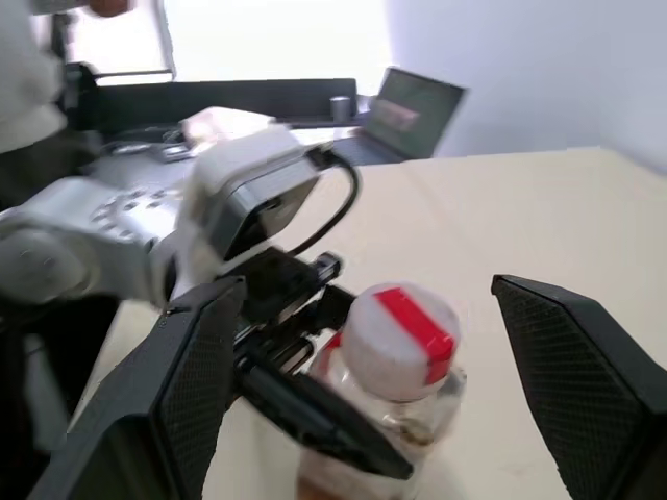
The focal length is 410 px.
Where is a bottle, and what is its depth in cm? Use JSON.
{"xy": [388, 361], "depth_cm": 12.4}
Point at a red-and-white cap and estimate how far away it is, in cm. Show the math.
Position in the image: (401, 333)
Edge pixels: (378, 396), (419, 286)
Apparent span = √((419 - 378)² + (396 - 286)²) = 117 px
True span ≈ 4.0 cm
Distance = focal length × true span / apparent span = 410 × 4.0 / 117 = 14.0 cm
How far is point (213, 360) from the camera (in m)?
0.080
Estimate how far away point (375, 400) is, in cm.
13.5
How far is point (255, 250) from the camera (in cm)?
18.9
